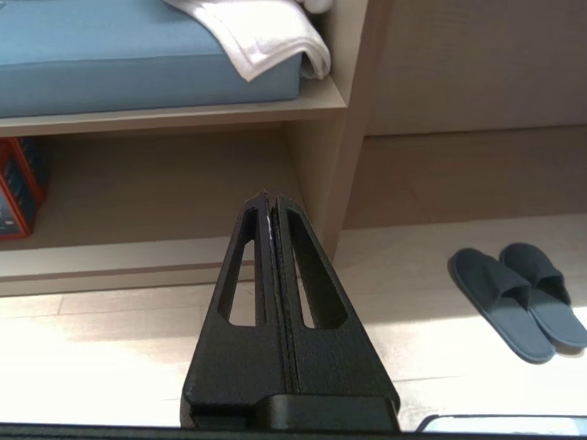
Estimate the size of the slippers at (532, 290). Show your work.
Actual span ≈ 18.5 cm
Edges: (491, 326), (557, 269)
Span in pixels = √((557 − 491)² + (326 − 269)²) = 87 px
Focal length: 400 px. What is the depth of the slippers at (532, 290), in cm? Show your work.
Depth = focal length × actual span / span in pixels = 400 × 18.5 / 87 = 85.1 cm
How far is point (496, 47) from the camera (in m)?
1.09
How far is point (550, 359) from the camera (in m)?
0.76
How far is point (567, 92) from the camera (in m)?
1.20
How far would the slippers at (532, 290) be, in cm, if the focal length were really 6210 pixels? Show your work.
Depth = focal length × actual span / span in pixels = 6210 × 18.5 / 87 = 1320.5 cm
